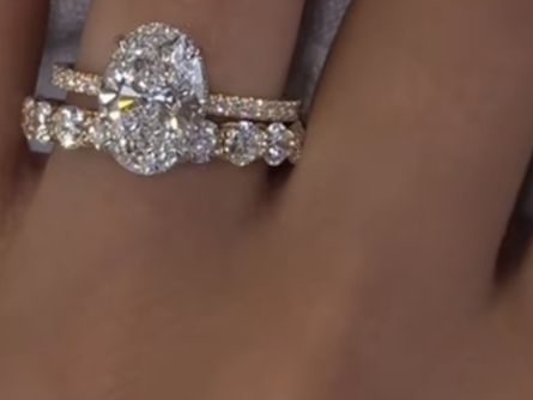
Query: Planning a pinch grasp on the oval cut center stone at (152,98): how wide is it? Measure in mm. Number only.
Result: 7
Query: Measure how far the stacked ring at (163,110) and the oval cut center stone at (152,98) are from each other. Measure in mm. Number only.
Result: 1
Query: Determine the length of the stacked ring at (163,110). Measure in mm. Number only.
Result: 19
